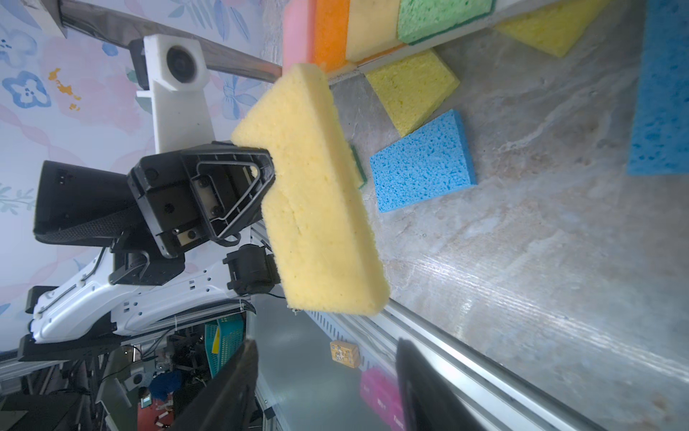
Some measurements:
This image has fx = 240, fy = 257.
### Sideways, where's the green sponge seen at 427,18 compared to the fingertips in inches? Digits only. Count right as positive.
3.1

### sideways offset the pink sponge seen at 300,52 vs gripper
[inches] Digits only. Positive means right.
-1.7

### The bright yellow sponge seen at 549,29: left or right of the hand?
right

### Looking at the image, how far left or right of the fingertips is the mustard-yellow rectangular foam sponge seen at 314,213 in inches? Digits only. Count right as positive.
-0.4

